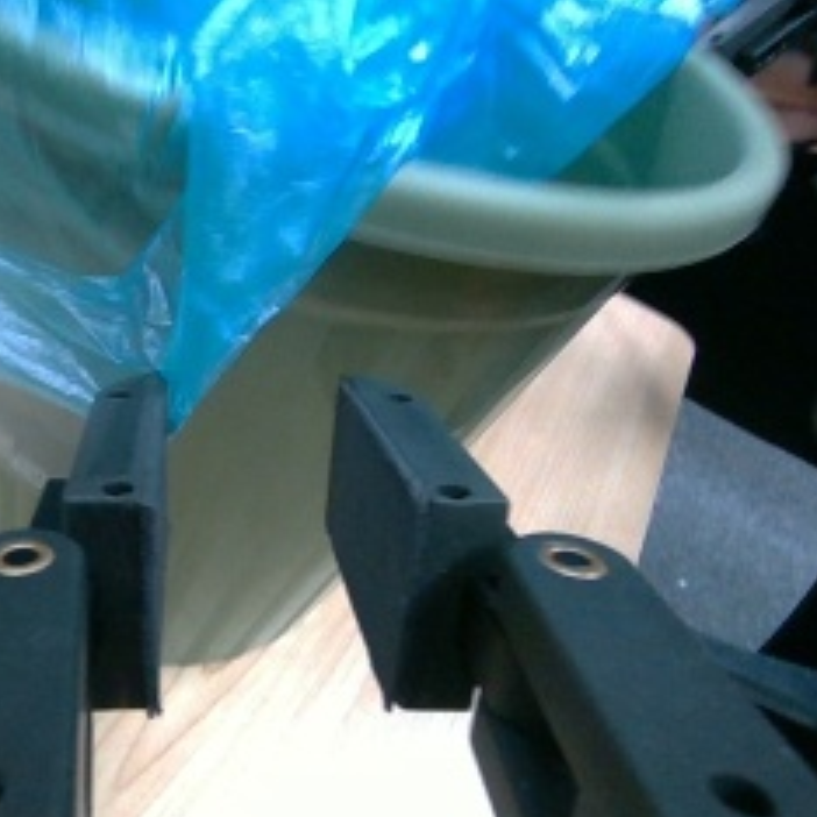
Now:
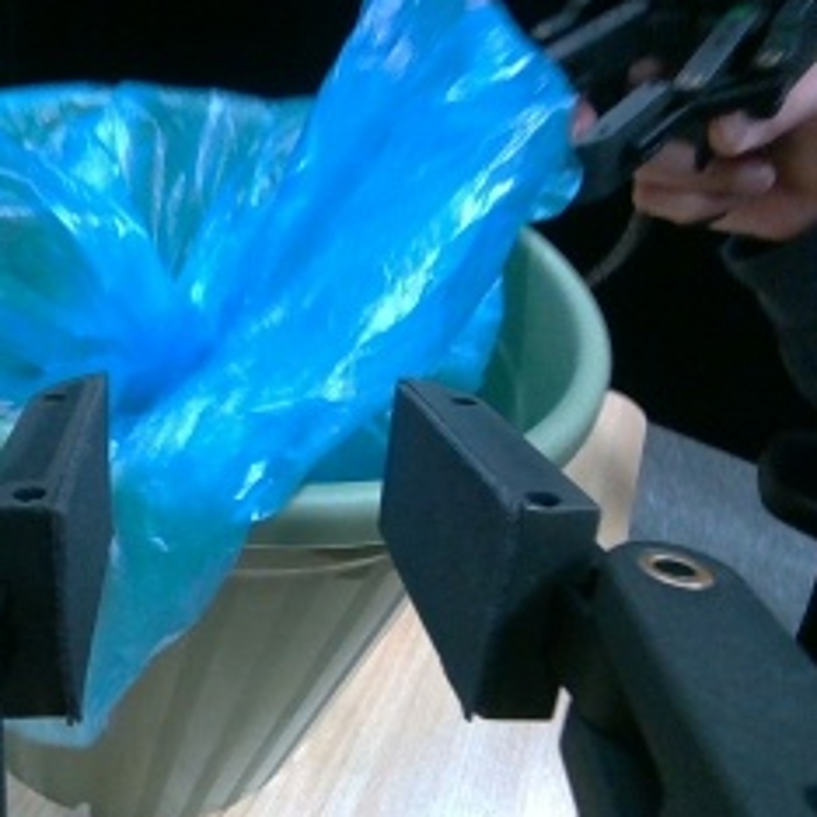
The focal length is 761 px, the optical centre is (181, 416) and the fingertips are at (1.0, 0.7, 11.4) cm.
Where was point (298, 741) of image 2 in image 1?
[311, 603]
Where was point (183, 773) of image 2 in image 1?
[187, 618]
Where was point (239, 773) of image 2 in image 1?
[245, 627]
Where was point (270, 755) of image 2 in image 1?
[281, 612]
